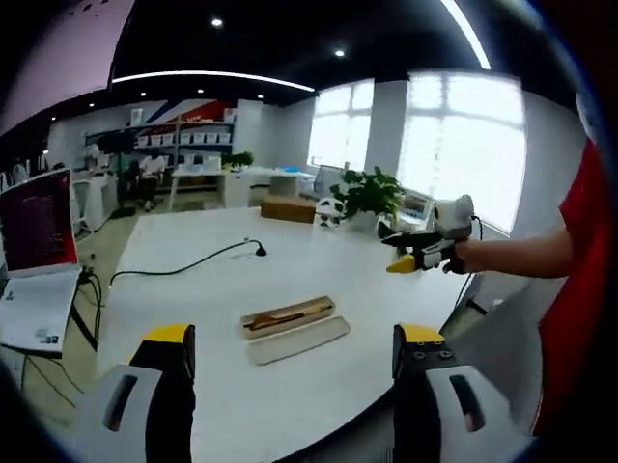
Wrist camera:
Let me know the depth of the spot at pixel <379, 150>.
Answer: Around 283.3 cm.
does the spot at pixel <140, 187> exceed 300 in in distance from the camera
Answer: No.
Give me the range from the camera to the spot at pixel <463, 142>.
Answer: Around 170.3 cm.
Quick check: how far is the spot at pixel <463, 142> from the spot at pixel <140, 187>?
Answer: Around 562.2 cm.
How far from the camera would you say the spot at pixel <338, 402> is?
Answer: Around 26.4 cm.
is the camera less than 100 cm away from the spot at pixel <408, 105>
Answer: No.
